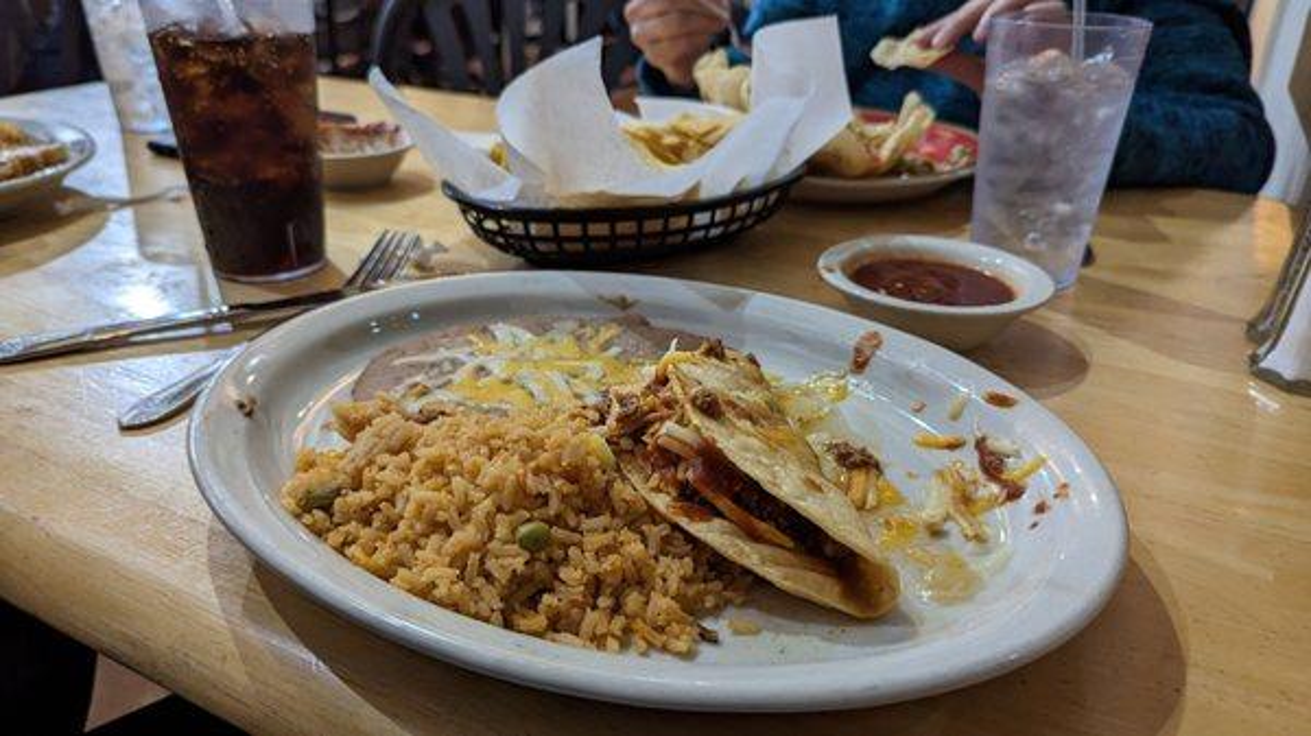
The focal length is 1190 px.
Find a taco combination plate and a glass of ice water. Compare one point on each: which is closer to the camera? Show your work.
Taco combination plate: at (656, 490), depth ≈ 40.5 cm
Glass of ice water: at (1052, 132), depth ≈ 57.6 cm
Compare the depths: 40.5 < 57.6
Closer: taco combination plate
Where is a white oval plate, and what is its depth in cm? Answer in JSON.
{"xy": [792, 632], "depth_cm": 37.1}
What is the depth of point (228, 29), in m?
0.534
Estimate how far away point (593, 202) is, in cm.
56.8
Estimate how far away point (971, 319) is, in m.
0.503
